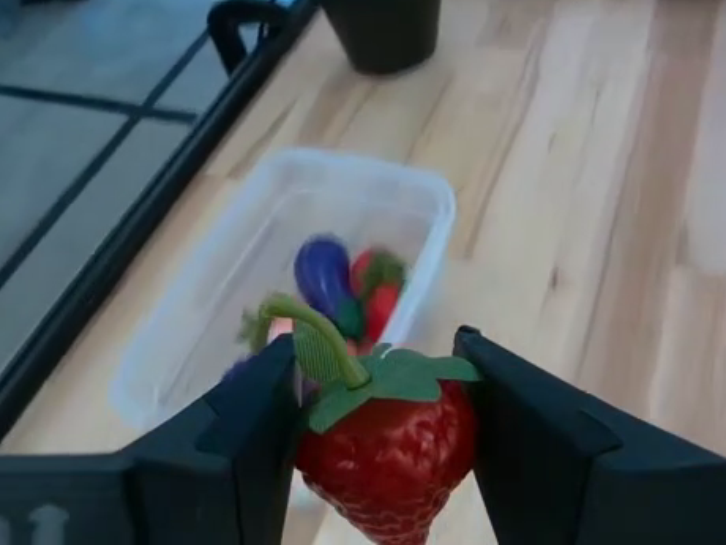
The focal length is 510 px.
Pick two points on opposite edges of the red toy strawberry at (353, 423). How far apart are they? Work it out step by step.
Real span ≈ 2.9 cm
Edge pixels: (326, 500), (381, 346)
Span in pixels = sqrt((381 - 326)^2 + (500 - 346)^2) = 164 px
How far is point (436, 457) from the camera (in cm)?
8.2
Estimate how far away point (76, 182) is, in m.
1.981
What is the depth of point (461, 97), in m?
0.411
